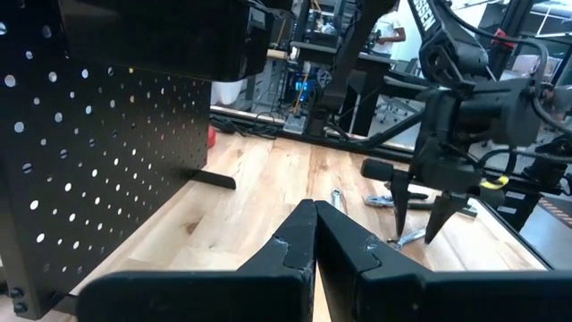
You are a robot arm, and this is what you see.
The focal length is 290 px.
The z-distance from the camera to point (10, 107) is 15.6 centimeters.
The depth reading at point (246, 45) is 14.7 centimeters.
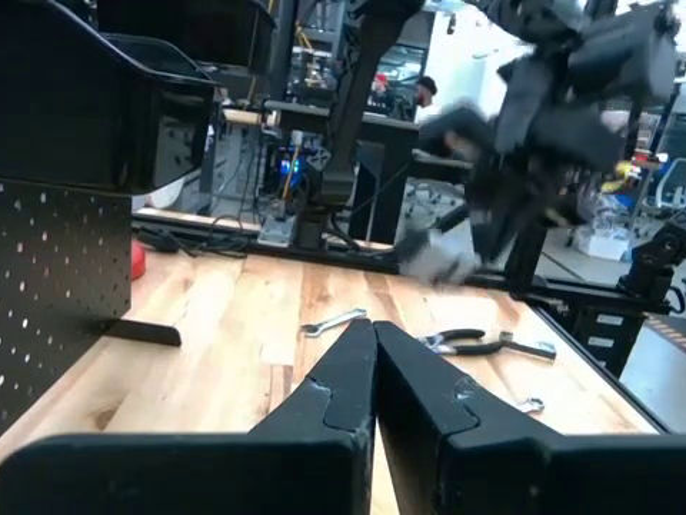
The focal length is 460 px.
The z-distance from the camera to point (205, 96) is 18.5 centimeters.
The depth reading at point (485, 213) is 41.2 centimeters.
